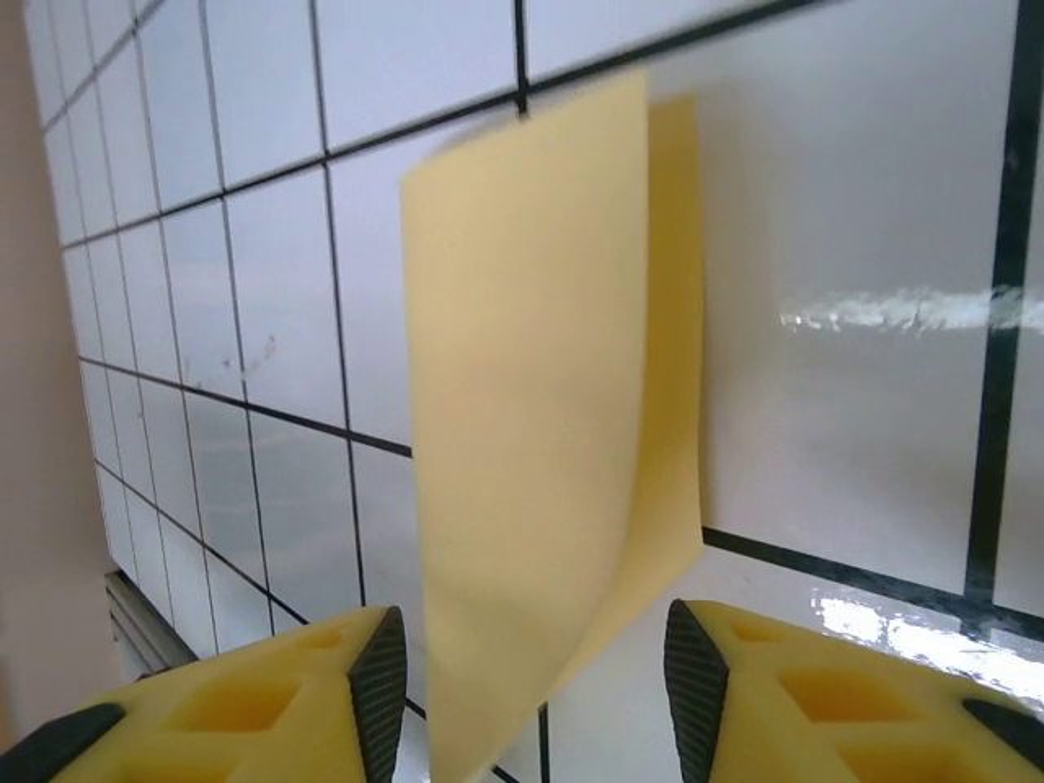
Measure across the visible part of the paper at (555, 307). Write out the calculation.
Actual size ≈ 13.4 cm
Edge pixels: (545, 112), (574, 671)
Size in the image = √((574 − 545)² + (671 − 112)²) = 560 px
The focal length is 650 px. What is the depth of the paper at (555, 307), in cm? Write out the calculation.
Distance = focal length × actual size / size in the image = 650 × 13.4 / 560 = 15.6 cm
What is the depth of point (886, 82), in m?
0.10
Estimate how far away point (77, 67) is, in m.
0.45
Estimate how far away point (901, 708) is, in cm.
6.2
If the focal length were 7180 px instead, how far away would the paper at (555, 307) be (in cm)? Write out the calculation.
Distance = focal length × actual size / size in the image = 7180 × 13.4 / 560 = 171.8 cm
